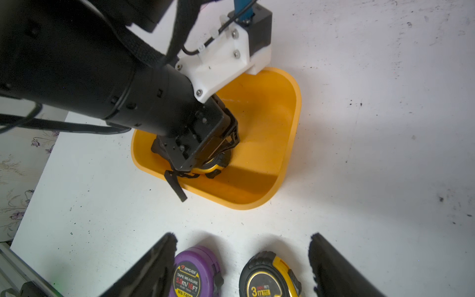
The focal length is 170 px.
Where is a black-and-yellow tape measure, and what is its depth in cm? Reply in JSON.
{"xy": [268, 277], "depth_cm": 17.3}
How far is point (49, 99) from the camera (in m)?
0.094
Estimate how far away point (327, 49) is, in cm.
25.6
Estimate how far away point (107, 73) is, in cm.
10.0
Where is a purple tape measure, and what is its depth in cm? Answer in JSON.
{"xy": [198, 281], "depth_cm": 20.0}
